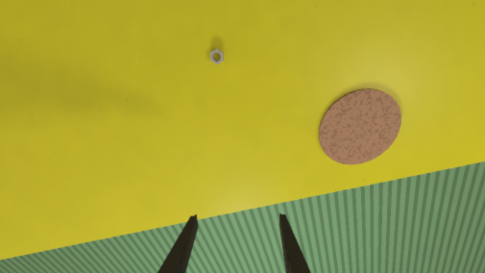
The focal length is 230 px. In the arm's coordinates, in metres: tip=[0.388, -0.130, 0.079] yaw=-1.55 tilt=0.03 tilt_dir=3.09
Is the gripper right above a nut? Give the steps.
Nut: pixel (212, 58)
Spot straight below the gripper: (244, 130)
Gap right in the picture ~ -0.030 m
Gap up in the picture ~ 0.085 m
Picture right, in the arm's axes = (cos(yaw), sin(yaw)) = (cos(-1.55), sin(-1.55)) = (0.021, -1.000)
Picture up, in the arm's axes = (-sin(yaw), cos(yaw)) = (1.000, 0.021)
Move = gap right * picture right + gap up * picture up = -0.030 * (0.021, -1.000) + 0.085 * (1.000, 0.021) = (0.084, 0.032) m
Target = tip + move = (0.388, -0.130) + (0.084, 0.032) = (0.472, -0.098) m
Distance to move = sqrt(0.084**2 + 0.032**2) = 0.090 m
Lined up (within 0.02 m)? 0.090 >= 0.02, so no
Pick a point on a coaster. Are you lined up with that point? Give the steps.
Coaster: pixel (359, 126)
Spot straight below the gripper: (244, 130)
Gap right in the picture ~ 0.140 m
Gap up in the picture ~ 0.005 m
Picture right, in the arm's axes = (cos(yaw), sin(yaw)) = (cos(-1.55), sin(-1.55)) = (0.021, -1.000)
Picture up, in the arm's axes = (-sin(yaw), cos(yaw)) = (1.000, 0.021)
Move = gap right * picture right + gap up * picture up = 0.140 * (0.021, -1.000) + 0.005 * (1.000, 0.021) = (0.008, -0.140) m
Target = tip + move = (0.388, -0.130) + (0.008, -0.140) = (0.396, -0.270) m
Distance to move = sqrt(0.008**2 + (-0.140)**2) = 0.140 m
Lined up (within 0.02 m)? 0.140 >= 0.02, so no
